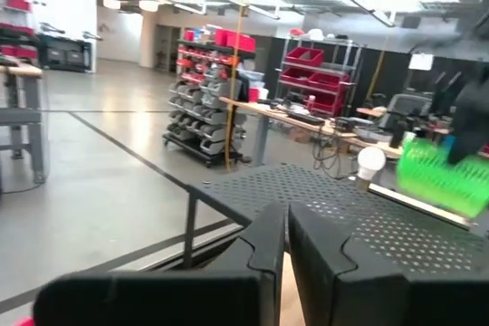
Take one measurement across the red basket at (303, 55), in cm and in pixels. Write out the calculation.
True size ~ 62.5 cm
Edges: (288, 54), (323, 59)
Apparent size = sqrt((323 - 288)**2 + (59 - 54)**2) = 35 px
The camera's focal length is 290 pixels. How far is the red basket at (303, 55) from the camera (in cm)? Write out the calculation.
Depth = focal length * true size / apparent size = 290 * 62.5 / 35 = 517.9 cm
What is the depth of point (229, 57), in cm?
280.4
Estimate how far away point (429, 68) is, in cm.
424.2
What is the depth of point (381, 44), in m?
4.58
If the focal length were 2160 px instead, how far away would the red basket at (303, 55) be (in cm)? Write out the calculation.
Depth = focal length * true size / apparent size = 2160 * 62.5 / 35 = 3857.1 cm
